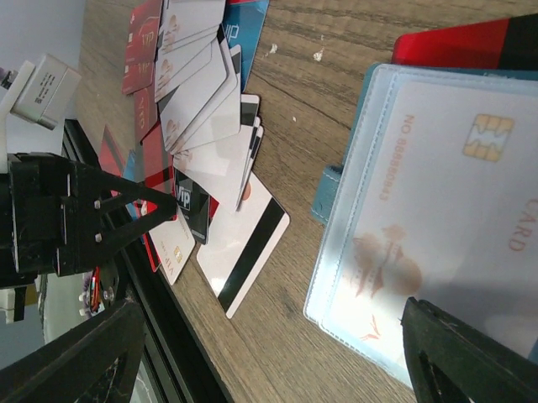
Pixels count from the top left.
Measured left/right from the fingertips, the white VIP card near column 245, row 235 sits 1.5 cm left.
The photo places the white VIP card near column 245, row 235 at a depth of 19.1 cm.
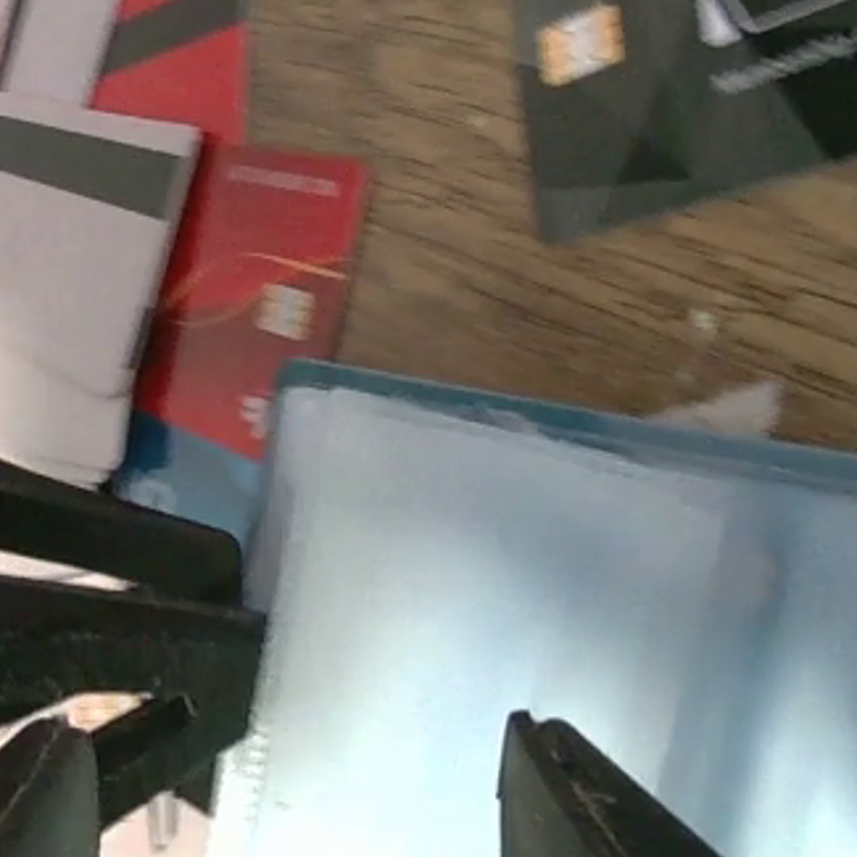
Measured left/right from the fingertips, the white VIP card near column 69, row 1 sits 5.1 cm left.
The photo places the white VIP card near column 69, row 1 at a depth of 23.1 cm.
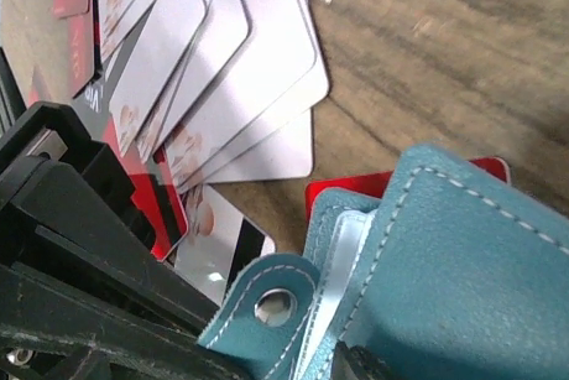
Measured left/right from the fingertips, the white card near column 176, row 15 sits 1.8 cm left.
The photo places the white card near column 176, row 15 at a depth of 18.2 cm.
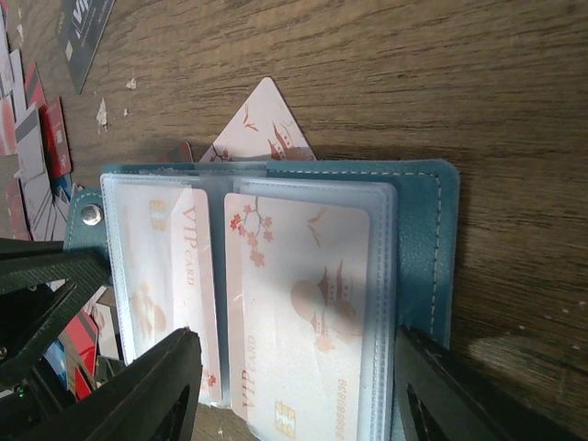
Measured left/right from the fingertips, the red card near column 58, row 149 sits 18.0 cm left.
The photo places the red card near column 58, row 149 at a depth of 26.7 cm.
